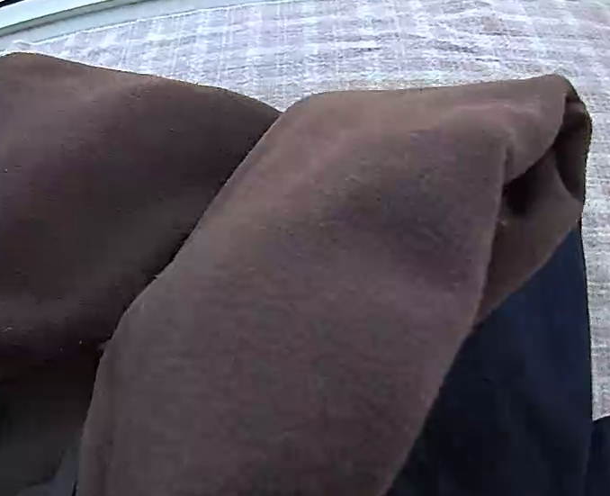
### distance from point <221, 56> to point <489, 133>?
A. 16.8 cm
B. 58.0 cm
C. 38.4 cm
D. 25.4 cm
C. 38.4 cm

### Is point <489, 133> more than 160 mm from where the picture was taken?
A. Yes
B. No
B. No

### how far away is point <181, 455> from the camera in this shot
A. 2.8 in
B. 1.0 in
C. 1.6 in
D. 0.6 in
A. 2.8 in

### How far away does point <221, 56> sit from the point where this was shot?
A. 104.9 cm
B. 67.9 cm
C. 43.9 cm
C. 43.9 cm

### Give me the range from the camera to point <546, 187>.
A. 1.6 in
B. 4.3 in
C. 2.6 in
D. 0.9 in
B. 4.3 in

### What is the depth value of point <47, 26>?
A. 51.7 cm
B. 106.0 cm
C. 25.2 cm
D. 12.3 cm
A. 51.7 cm

